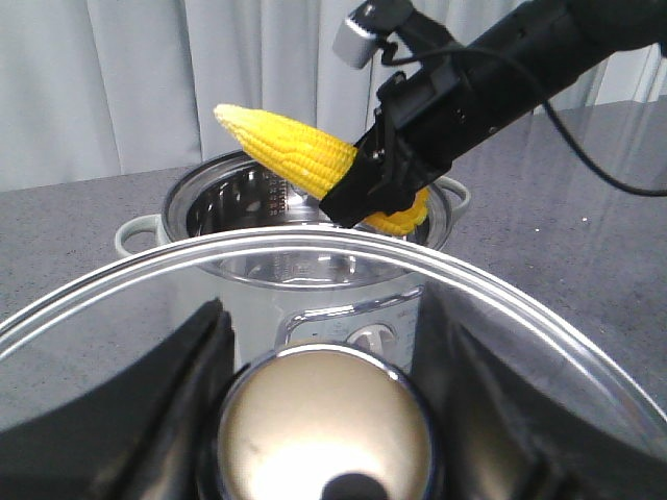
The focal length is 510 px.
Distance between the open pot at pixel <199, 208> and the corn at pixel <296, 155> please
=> approx. 4.3 inches
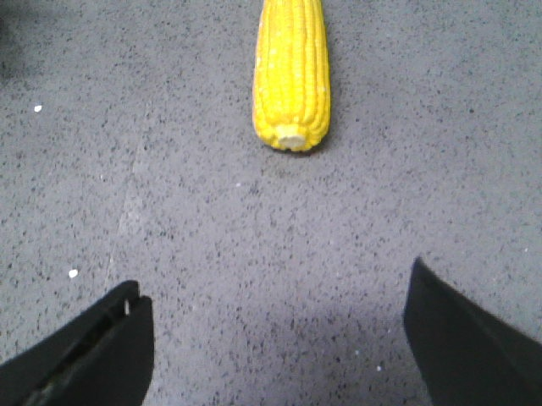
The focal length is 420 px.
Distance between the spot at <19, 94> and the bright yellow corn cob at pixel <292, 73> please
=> approx. 8.2 inches
